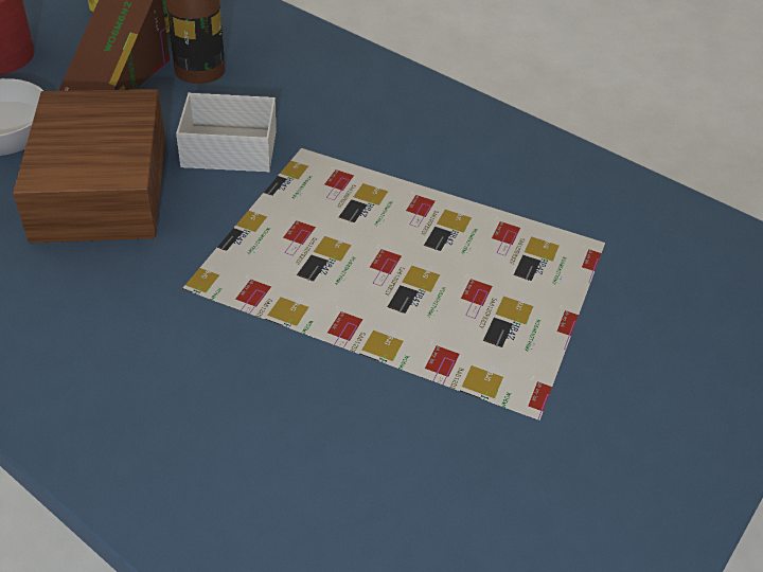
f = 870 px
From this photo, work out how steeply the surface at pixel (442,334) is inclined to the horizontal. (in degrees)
0
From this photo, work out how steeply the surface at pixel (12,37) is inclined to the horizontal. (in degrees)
89
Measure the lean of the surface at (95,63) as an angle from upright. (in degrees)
55
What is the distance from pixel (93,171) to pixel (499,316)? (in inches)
14
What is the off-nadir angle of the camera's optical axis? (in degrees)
45
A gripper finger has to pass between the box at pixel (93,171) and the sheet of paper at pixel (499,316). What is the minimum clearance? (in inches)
2
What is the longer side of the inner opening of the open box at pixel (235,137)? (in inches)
3
